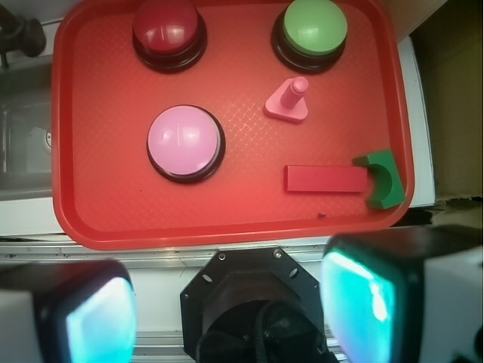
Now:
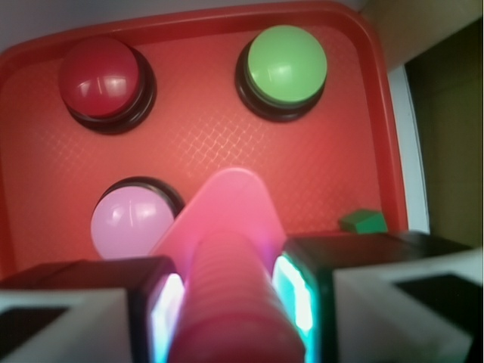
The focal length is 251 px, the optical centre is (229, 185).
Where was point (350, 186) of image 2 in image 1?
[363, 132]
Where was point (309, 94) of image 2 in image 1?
[333, 47]
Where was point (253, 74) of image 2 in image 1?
[288, 29]
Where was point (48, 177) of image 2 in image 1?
[111, 104]
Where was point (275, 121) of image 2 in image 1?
[302, 72]
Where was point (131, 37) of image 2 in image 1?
[190, 0]
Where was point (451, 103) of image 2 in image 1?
[450, 68]
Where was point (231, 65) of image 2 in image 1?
[269, 27]
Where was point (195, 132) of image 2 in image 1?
[236, 76]
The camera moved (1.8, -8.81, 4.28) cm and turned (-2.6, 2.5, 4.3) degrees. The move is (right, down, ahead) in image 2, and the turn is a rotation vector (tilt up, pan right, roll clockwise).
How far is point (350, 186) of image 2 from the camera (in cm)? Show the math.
Same point in image 1: (363, 132)
Lens distortion: small
With the camera's turn undone = (363, 132) rotated by (2.6, -2.5, -4.3) degrees = (346, 112)
Parallax in y = 112 - 186 = -74 px
Pixels from centre = 112 - 185 = -73 px
Depth = (focal length * move down - pixels from centre * move ahead) / parallax = (251 * (-8.81) - (-73) * 4.28) / (-74) = (-2211.31 - (-312.44)) / (-74) = -1898.87 / (-74) = 25.7 cm
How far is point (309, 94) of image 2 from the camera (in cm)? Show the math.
Same point in image 1: (333, 47)
Lens distortion: too large to triangulate
Depth by eye ~ 21.2 cm
